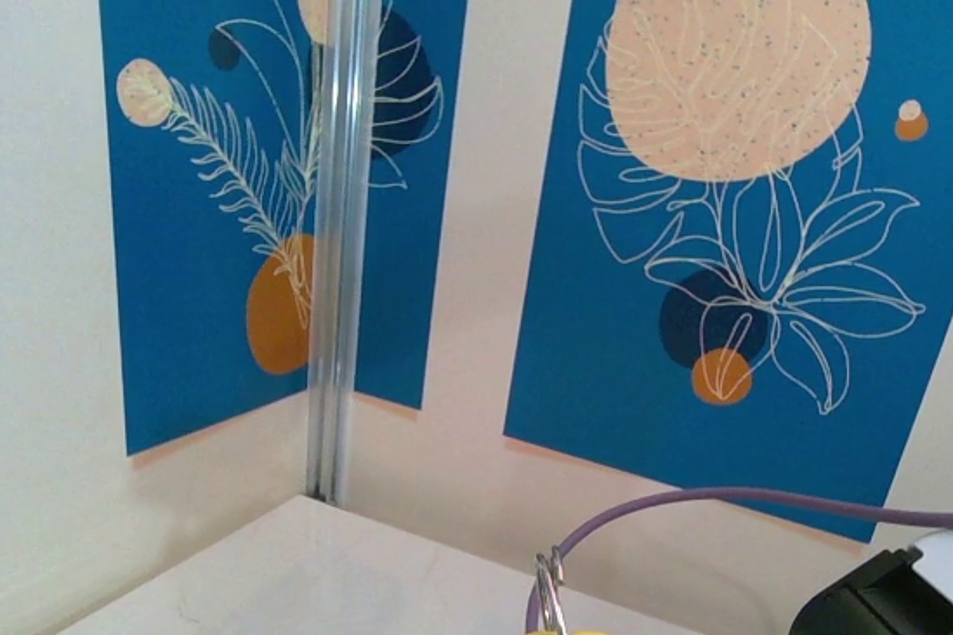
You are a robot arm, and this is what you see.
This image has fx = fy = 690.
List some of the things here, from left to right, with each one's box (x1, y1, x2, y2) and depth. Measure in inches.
1. blue floral poster: [101, 0, 465, 453]; 23.9 in
2. metal pole: [306, 0, 382, 505]; 28.3 in

